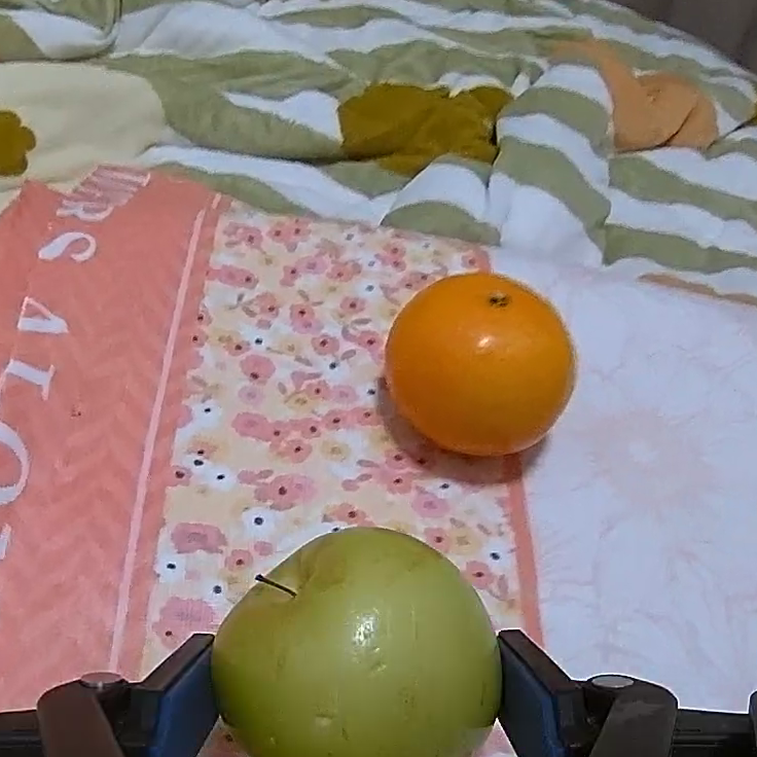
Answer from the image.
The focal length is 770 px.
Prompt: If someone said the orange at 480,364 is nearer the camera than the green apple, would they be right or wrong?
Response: wrong

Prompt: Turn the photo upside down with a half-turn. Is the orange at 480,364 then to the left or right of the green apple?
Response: left

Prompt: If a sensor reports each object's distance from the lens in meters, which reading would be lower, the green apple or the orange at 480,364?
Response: the green apple

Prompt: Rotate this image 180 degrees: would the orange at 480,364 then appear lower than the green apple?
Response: yes

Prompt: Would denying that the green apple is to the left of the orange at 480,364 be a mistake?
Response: yes

